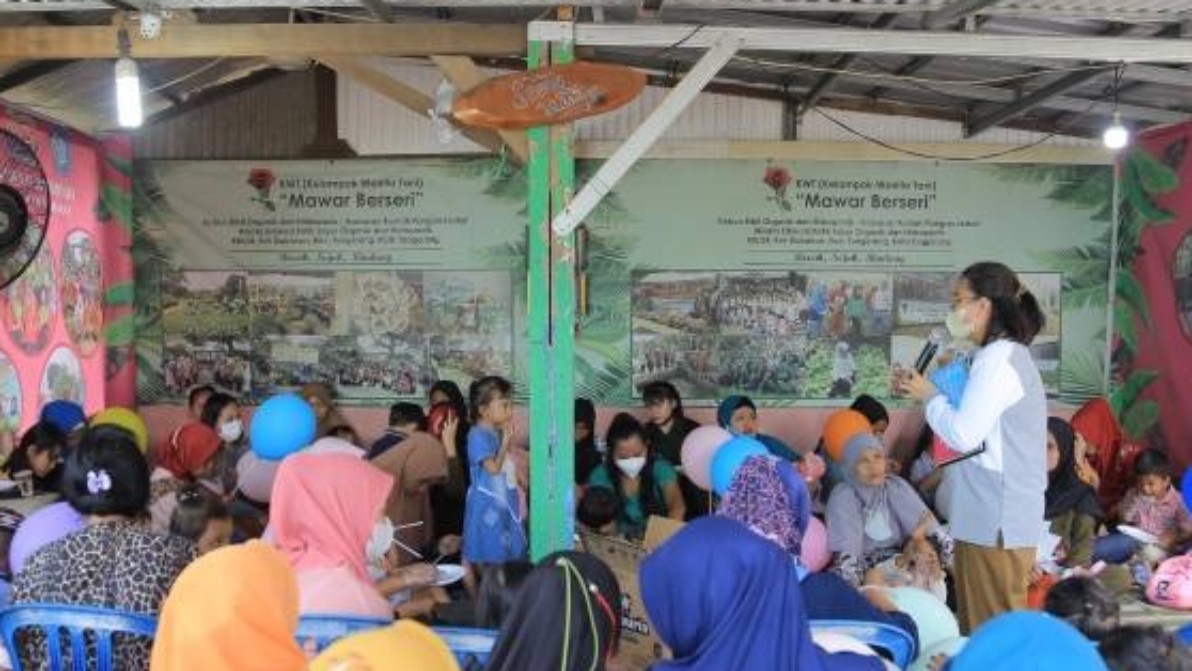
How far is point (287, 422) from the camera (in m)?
5.340
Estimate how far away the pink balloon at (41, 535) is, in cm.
355.1
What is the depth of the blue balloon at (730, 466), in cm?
484.0
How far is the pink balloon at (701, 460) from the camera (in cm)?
594.1
